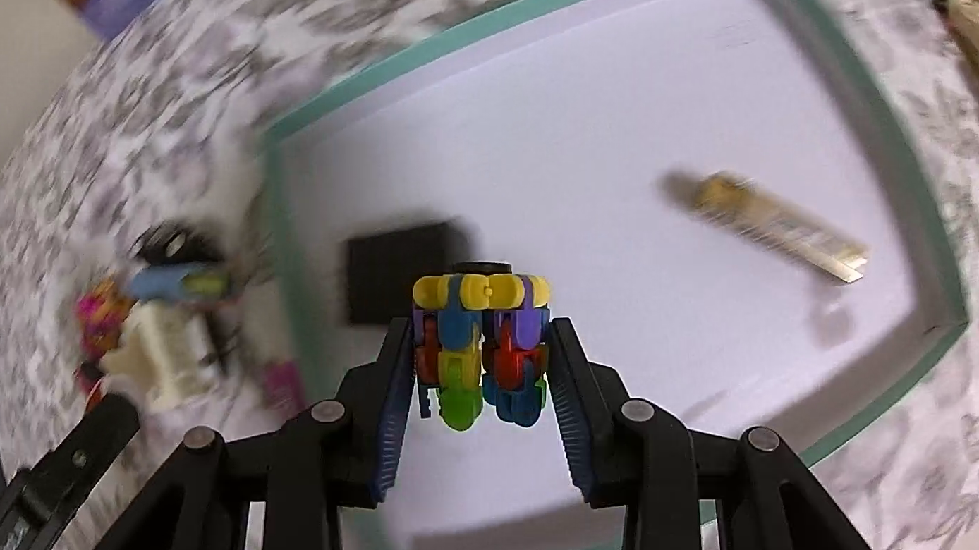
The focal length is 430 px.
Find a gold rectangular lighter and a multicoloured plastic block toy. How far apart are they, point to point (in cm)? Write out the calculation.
Gold rectangular lighter: pixel (731, 201), depth ≈ 14.9 cm
Multicoloured plastic block toy: pixel (479, 325), depth ≈ 10.3 cm
Gap across the image ≈ 10.4 cm
Depth gap = 14.9 - 10.3 = 4.6 cm
Distance = sqrt(gap across the image^2 + depth gap^2) = sqrt(10.4^2 + 4.6^2) = 11.4 cm
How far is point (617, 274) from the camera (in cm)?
17.2
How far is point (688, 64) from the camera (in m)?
0.186
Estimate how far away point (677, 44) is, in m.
0.189
